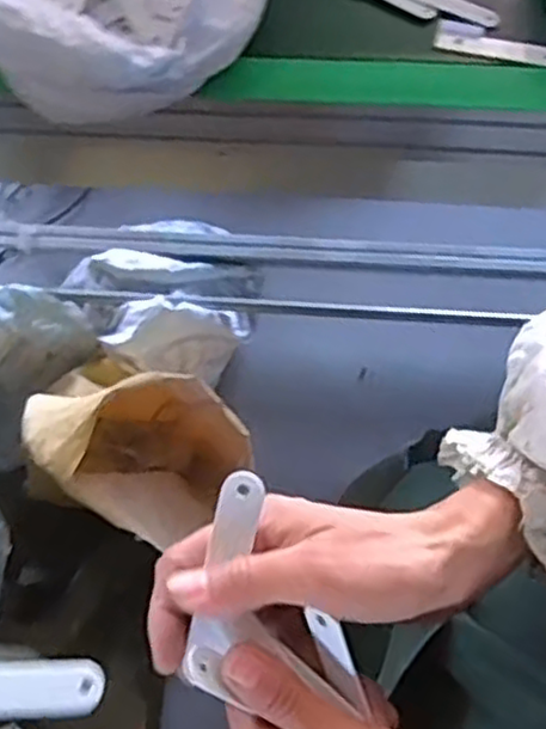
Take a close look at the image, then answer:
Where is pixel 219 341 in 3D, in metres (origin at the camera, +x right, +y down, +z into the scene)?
(-0.089, -0.039, 1.330)

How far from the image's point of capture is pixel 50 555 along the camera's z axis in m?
1.225

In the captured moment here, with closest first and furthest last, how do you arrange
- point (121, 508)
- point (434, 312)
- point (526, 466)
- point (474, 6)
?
1. point (526, 466)
2. point (474, 6)
3. point (121, 508)
4. point (434, 312)

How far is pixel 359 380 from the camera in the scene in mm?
1458

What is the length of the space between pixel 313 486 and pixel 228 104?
909mm

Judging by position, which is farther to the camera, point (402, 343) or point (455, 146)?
point (402, 343)

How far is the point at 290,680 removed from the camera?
12.56 inches

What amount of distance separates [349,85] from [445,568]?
1.515 feet

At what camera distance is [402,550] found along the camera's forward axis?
1.032 ft

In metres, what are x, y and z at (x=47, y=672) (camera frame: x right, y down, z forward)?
(-0.094, 0.127, 0.337)

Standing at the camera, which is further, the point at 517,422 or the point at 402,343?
the point at 402,343

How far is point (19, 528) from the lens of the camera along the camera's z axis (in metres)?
1.222

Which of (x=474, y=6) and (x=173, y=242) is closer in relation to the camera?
(x=474, y=6)

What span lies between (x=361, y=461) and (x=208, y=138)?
872 mm

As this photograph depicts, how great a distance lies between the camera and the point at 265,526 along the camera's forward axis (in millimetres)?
326

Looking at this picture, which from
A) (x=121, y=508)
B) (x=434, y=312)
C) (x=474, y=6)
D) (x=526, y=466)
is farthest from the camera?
(x=434, y=312)

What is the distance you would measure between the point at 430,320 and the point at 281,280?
10.30 inches

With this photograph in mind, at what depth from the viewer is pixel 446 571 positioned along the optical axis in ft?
1.038

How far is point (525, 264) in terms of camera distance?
4.541ft

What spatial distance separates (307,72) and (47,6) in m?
0.214

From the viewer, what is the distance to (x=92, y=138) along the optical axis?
0.724 meters

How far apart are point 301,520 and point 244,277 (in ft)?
3.617

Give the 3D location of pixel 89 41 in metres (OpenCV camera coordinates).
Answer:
(-0.136, -0.239, 0.586)
